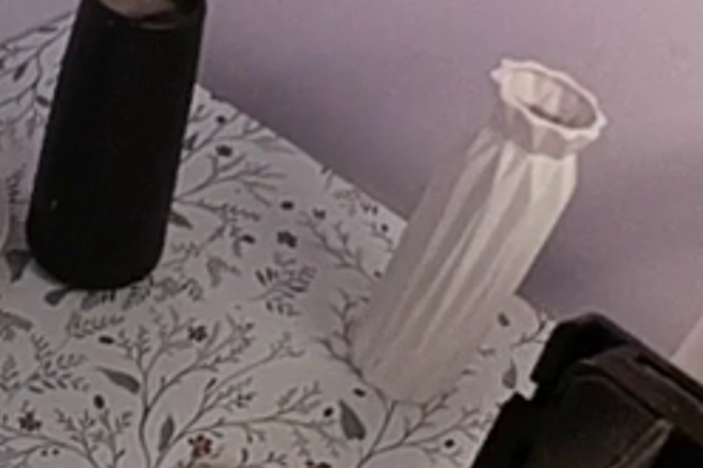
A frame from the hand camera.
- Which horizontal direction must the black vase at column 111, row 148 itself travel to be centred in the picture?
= right
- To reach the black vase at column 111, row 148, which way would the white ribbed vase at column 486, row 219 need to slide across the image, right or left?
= left
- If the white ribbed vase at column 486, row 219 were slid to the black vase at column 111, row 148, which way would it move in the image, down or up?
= up
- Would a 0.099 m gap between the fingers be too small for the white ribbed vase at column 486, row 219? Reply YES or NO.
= NO
